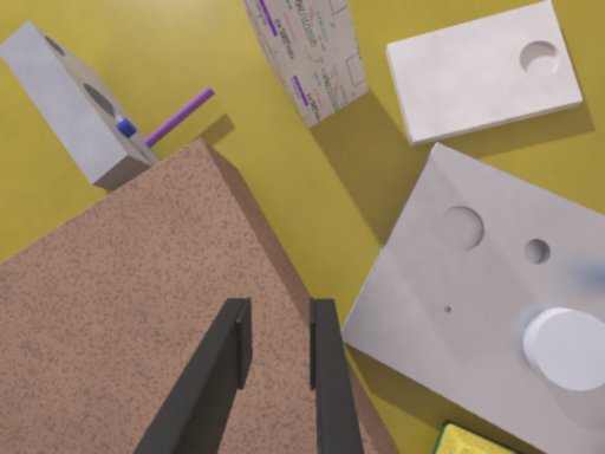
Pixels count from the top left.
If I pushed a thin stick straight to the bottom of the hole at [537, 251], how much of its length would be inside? 10 millimetres
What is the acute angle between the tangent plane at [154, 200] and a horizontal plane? 0 degrees
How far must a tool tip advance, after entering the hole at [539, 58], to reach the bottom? 5 millimetres
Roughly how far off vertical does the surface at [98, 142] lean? 90 degrees
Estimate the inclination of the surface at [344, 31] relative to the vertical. 27 degrees
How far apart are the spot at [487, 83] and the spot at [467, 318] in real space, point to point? 165 millimetres
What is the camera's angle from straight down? 9 degrees
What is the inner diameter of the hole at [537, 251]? 16 millimetres
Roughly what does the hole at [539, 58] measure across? 27 millimetres
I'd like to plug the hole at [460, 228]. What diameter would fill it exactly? 30 millimetres
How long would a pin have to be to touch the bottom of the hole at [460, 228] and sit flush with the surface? 6 millimetres
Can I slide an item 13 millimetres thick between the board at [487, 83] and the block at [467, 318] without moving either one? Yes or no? No
